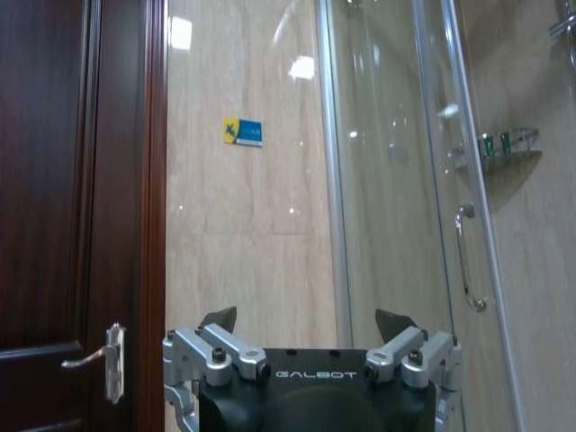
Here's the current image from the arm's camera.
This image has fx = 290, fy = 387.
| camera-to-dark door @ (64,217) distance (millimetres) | 798 |
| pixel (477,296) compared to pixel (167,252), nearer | pixel (477,296) |
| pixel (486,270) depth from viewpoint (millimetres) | 600 |
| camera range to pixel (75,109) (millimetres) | 841 |
